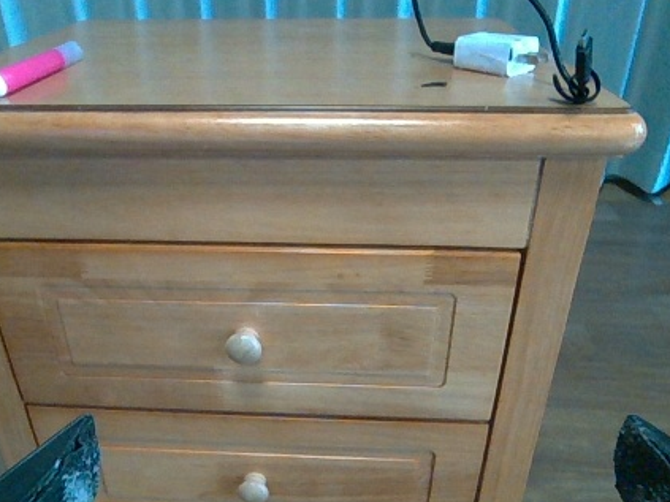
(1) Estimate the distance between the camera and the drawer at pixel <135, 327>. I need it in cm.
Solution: Judging by eye, the drawer at pixel <135, 327> is 44.8 centimetres from the camera.
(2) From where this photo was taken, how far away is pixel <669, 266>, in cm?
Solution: The distance between the lens and pixel <669, 266> is 121.6 centimetres.
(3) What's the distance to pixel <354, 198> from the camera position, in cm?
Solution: Along the camera's viewing axis, pixel <354, 198> is 39.9 centimetres out.
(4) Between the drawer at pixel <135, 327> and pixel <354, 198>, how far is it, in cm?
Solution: The distance of pixel <354, 198> from the drawer at pixel <135, 327> is about 18.6 centimetres.
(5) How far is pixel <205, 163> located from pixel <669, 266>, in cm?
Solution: The 3D distance between pixel <205, 163> and pixel <669, 266> comes to 109.0 centimetres.
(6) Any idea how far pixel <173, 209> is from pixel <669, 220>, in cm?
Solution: From pixel <173, 209> to pixel <669, 220> it is 128.7 centimetres.
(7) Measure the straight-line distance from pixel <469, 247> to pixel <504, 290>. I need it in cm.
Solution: Measured point to point, pixel <469, 247> and pixel <504, 290> are 3.9 centimetres apart.
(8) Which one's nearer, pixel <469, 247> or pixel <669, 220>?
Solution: Of pixel <669, 220> and pixel <469, 247>, the one nearer the lens is pixel <469, 247>.
